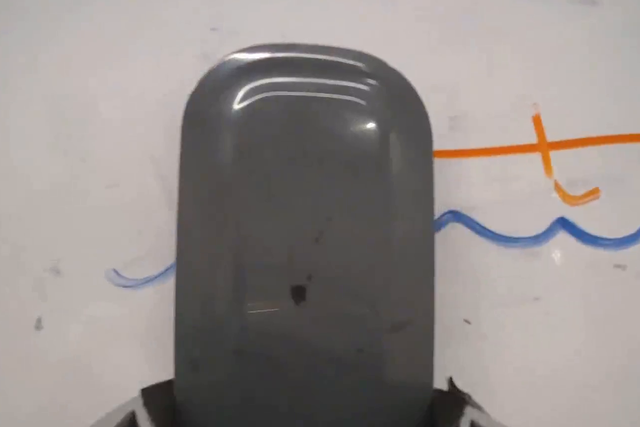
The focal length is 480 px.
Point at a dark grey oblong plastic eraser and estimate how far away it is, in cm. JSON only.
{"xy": [304, 278], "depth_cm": 11.0}
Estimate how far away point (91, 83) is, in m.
0.138
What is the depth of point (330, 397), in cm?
10.7
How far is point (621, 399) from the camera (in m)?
0.135
